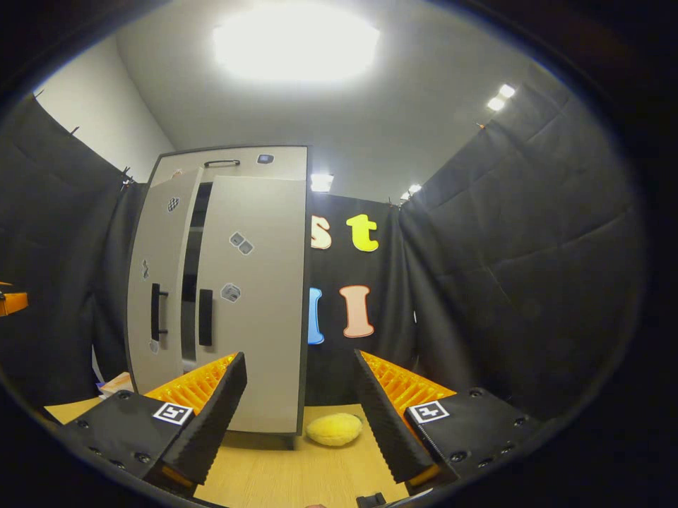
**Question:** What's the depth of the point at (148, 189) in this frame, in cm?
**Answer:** 50.8

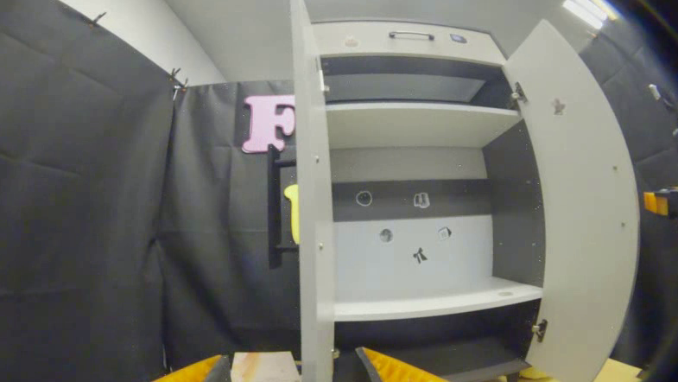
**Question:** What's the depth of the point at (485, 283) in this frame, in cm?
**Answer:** 70.2

